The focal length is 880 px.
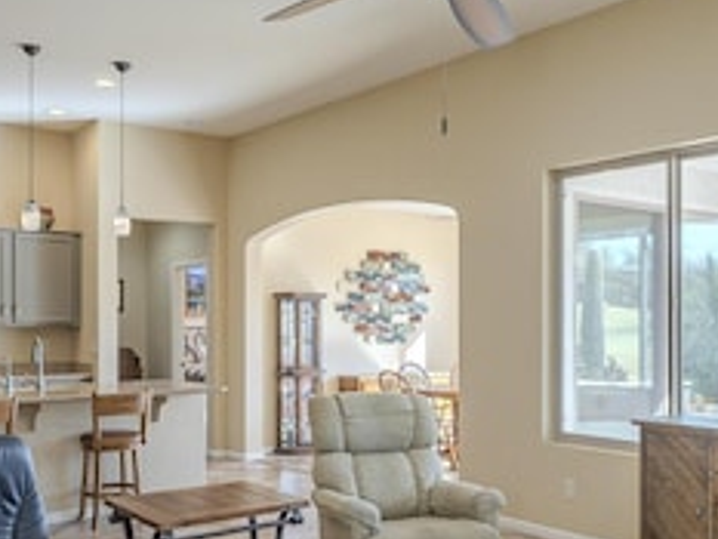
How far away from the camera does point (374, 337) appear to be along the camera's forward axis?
1014 centimetres

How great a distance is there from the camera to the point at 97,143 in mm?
8401

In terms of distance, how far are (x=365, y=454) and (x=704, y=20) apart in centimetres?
298

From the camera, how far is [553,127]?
5631 mm

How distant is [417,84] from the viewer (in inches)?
266

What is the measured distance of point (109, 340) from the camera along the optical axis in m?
8.41

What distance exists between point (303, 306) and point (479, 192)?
3738mm

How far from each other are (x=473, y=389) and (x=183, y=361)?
4586 mm

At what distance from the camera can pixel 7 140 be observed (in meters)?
8.74

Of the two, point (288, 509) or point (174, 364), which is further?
point (174, 364)

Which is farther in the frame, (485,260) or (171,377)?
(171,377)

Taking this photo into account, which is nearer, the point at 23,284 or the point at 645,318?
the point at 645,318

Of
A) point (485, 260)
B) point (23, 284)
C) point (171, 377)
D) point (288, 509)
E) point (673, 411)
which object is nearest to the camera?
point (288, 509)

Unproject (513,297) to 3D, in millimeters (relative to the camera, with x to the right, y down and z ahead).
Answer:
(1046, 198, 5860)

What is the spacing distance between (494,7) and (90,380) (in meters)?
6.28

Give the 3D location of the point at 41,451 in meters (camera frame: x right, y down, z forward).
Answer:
(-2.19, 1.28, 6.16)

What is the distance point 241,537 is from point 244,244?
3.76 metres

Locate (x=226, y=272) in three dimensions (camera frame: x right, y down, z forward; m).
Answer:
(-1.33, 0.05, 9.08)

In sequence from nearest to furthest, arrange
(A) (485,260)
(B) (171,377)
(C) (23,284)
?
1. (A) (485,260)
2. (C) (23,284)
3. (B) (171,377)

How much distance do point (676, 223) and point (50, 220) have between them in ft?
19.9

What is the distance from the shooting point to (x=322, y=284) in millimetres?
9871

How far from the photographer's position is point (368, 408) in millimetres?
4567

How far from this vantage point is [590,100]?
17.7 feet
